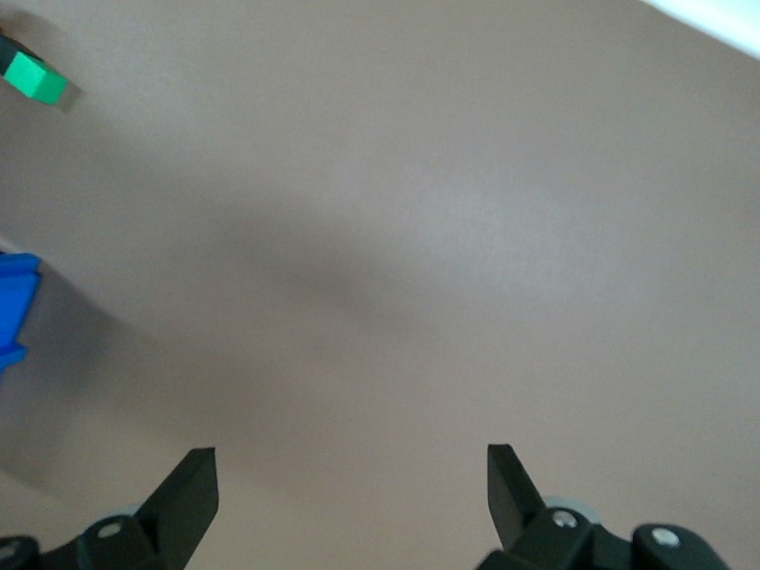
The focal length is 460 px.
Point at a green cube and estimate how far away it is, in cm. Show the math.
Pixel: (27, 74)
Edges: (26, 94), (45, 63)
Size in the image = √((45 - 26)² + (94 - 63)²) = 36 px
True size ≈ 4.0 cm
Depth = focal length × true size / size in the image = 460 × 4.0 / 36 = 51.1 cm
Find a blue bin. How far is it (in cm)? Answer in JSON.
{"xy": [19, 278], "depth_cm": 53.4}
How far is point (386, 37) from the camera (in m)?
0.50
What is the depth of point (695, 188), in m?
0.49
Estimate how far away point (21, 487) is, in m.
0.61
